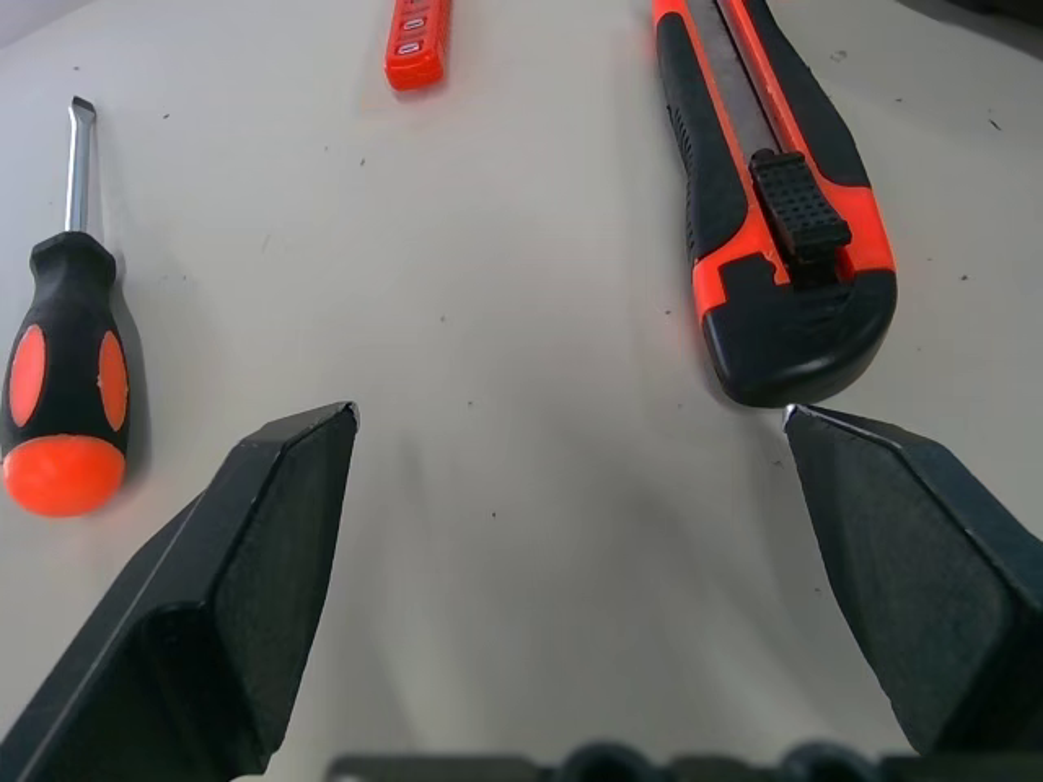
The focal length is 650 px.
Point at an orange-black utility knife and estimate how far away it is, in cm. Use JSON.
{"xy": [794, 285], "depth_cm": 12.2}
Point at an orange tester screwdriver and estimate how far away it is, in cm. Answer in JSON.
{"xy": [62, 406], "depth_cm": 14.2}
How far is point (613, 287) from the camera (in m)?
0.142
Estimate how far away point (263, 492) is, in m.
0.069
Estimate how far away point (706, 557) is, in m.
0.110
